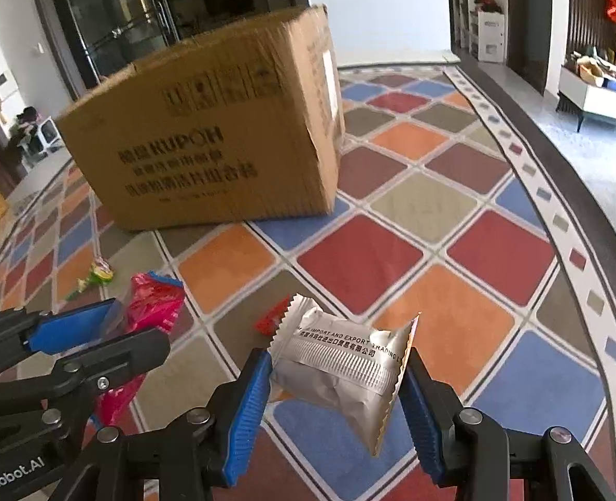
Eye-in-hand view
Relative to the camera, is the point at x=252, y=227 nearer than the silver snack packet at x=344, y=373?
No
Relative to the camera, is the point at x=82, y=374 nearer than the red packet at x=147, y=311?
Yes
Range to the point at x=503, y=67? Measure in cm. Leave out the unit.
246.3
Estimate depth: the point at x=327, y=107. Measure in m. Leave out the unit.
0.228
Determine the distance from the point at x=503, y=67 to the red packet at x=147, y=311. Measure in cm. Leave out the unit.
367.6
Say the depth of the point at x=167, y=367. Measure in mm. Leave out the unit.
191
